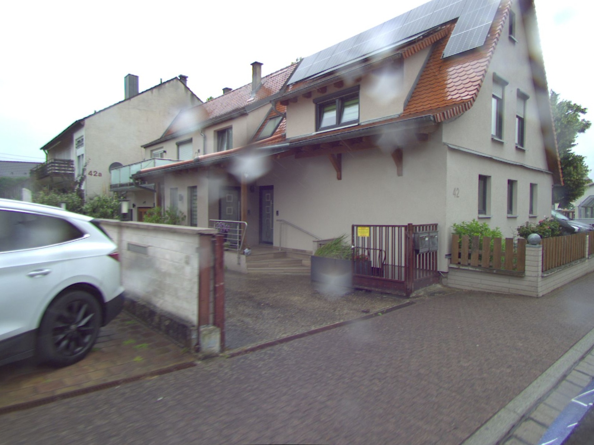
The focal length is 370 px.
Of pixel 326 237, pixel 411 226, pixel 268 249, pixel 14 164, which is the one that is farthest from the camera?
pixel 14 164

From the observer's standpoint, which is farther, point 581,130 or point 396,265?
point 581,130

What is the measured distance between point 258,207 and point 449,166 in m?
6.67

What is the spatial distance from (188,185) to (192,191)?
0.85ft

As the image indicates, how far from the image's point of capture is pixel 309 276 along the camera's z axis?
9607 millimetres

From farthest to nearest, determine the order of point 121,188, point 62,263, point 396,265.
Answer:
point 121,188, point 396,265, point 62,263

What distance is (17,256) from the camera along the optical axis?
3.19 metres

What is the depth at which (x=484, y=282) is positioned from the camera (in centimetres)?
732

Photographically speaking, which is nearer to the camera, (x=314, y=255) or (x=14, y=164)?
(x=314, y=255)

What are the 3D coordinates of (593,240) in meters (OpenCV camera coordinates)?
(7.58, 0.43, 9.63)

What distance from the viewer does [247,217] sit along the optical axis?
1238 cm

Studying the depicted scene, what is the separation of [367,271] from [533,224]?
624 centimetres

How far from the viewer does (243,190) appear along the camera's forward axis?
12268mm

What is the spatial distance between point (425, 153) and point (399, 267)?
255 centimetres

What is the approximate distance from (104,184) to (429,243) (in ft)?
69.2

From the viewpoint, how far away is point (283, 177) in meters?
11.6

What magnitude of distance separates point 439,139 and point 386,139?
3.60 feet

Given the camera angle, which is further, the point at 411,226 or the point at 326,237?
the point at 326,237

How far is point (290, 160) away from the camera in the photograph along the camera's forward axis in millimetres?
11274

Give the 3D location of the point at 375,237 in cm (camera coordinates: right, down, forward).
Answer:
(161, 29, 764)

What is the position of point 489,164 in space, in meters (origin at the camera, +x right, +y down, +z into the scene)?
(4.75, -1.39, 9.21)

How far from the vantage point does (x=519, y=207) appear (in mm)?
10842

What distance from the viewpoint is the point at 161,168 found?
13019mm
